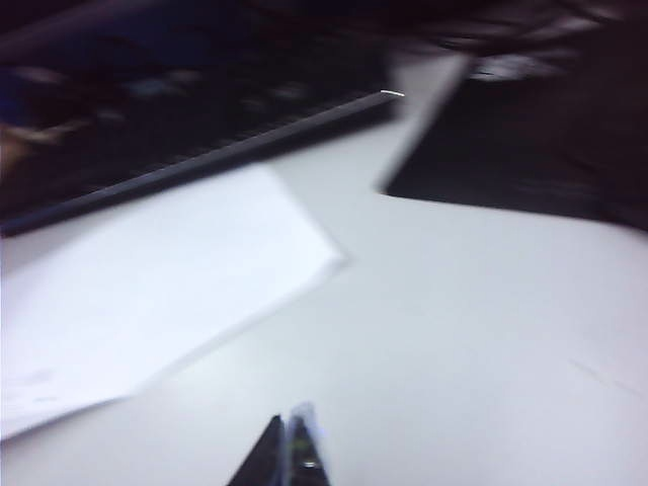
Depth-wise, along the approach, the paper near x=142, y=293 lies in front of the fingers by 20.6cm.
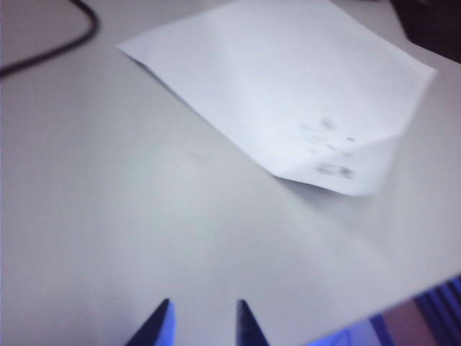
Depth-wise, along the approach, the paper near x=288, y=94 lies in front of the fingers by 20.8cm.
